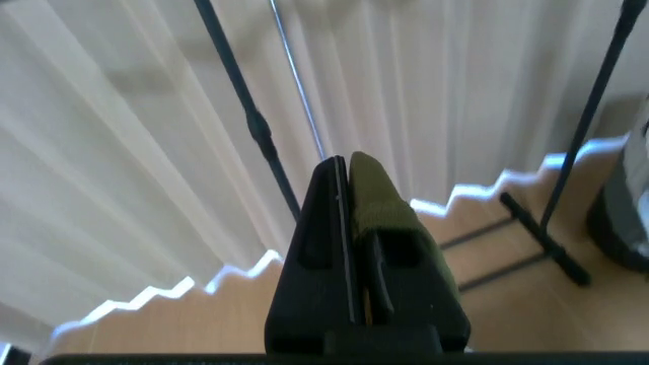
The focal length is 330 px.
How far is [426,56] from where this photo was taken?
0.838 meters

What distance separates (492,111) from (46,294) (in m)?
1.654

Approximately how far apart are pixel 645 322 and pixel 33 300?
6.444ft

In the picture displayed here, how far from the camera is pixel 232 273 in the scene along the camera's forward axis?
4.360 ft

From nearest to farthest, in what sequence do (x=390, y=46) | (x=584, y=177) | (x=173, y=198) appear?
1. (x=390, y=46)
2. (x=173, y=198)
3. (x=584, y=177)

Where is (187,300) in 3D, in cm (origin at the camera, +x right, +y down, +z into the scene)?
(-52.7, 47.3, 130.3)

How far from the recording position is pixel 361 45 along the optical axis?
773 millimetres

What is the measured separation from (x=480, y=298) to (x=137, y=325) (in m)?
1.264

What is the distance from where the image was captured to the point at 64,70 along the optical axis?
26.60 inches

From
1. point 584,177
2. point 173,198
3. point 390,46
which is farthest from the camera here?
point 584,177

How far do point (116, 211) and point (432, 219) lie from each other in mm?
1085

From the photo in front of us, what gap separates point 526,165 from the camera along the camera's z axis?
1256 mm

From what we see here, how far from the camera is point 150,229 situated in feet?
3.376

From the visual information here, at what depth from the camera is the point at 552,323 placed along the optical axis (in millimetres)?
964

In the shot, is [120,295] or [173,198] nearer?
[173,198]

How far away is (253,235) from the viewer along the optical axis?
1202 mm

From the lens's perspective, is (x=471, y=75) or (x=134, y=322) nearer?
(x=471, y=75)

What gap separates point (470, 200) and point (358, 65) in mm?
781

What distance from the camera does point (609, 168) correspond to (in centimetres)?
123.5

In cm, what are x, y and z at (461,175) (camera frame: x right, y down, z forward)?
(53.0, -2.0, 123.5)

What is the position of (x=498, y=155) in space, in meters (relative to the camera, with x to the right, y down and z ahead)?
(0.639, -0.092, 1.180)

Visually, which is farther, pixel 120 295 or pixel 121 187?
pixel 120 295

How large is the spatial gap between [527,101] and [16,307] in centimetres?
190.1
